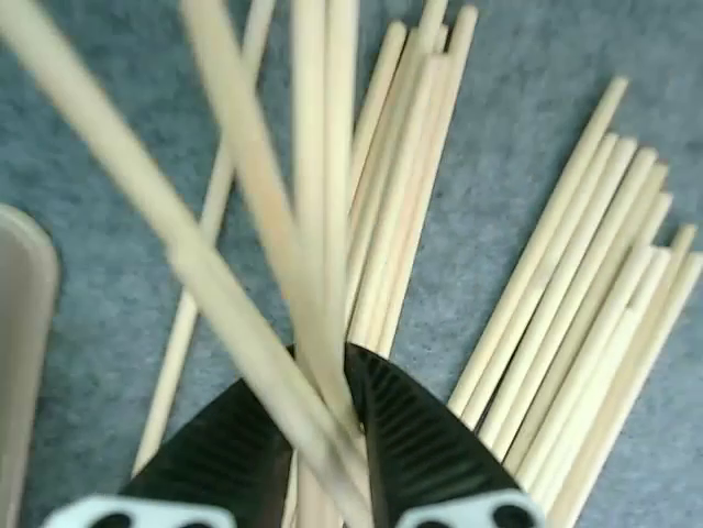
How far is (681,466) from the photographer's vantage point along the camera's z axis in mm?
177

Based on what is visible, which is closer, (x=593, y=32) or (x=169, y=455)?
(x=169, y=455)

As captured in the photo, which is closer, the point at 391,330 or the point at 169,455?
the point at 169,455

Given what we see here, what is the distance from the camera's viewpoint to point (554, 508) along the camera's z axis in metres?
0.18

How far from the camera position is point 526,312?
0.525 feet

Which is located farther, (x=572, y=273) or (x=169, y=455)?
(x=572, y=273)

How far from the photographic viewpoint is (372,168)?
14.9 centimetres

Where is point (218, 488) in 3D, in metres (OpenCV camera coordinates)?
(-0.024, 0.037, 0.081)

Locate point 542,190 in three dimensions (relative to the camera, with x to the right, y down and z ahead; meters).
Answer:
(0.057, -0.023, 0.157)

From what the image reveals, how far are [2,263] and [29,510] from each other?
0.282 feet

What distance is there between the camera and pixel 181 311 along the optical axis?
15.5 centimetres

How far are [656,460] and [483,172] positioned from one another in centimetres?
12.0

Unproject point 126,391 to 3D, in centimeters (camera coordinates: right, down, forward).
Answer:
(-7.7, 4.1, 16.1)

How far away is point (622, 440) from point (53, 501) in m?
0.20

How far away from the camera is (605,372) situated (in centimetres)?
16.6

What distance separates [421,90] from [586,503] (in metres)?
0.15

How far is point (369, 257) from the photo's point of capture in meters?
0.15

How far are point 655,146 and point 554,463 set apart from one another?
11.0 centimetres

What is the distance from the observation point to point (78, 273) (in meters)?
0.15

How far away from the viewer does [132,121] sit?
146mm

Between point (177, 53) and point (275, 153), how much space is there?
0.04 metres
